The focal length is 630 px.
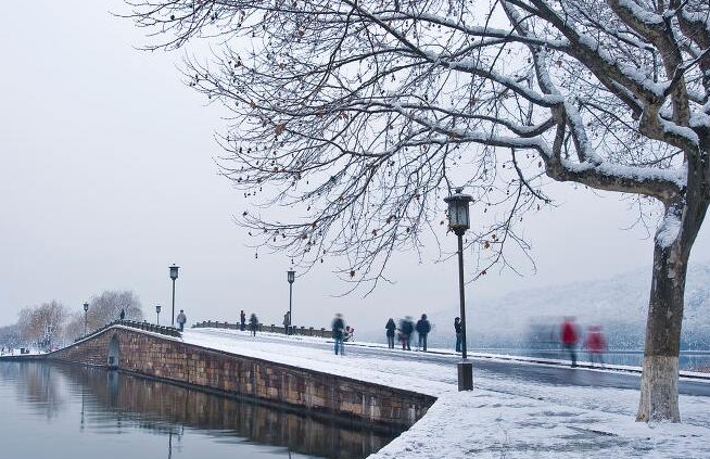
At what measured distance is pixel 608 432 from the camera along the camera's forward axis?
8.10 metres

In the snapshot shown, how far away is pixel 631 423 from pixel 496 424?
1.75m

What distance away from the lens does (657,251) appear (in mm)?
8946

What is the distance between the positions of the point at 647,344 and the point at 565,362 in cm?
1380

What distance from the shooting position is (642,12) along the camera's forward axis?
336 inches

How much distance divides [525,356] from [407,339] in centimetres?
676

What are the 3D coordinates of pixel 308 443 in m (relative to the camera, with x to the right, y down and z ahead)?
(-1.23, 5.64, 16.37)

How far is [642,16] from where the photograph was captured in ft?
28.0

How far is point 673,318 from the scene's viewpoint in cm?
869

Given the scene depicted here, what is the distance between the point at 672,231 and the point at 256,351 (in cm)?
1976

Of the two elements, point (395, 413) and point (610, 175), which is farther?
point (395, 413)

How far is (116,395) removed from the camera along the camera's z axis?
33134 millimetres

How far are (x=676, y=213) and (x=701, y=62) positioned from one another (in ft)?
10.1

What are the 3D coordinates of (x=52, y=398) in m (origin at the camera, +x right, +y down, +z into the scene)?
(-16.64, 9.32, 33.30)

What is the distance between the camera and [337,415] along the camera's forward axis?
17334mm

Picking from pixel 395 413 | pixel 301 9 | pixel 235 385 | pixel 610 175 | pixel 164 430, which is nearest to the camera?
pixel 301 9

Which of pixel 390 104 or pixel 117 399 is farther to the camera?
pixel 117 399

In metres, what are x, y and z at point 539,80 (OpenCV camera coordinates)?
(2.91, -2.36, 10.39)

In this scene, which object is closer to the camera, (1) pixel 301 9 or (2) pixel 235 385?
(1) pixel 301 9

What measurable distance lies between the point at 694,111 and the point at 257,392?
19.1 meters

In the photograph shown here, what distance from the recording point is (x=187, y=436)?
19262 millimetres

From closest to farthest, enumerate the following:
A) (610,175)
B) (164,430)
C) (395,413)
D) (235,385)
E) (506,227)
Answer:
(610,175) → (506,227) → (395,413) → (164,430) → (235,385)

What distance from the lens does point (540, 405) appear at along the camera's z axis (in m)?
10.8
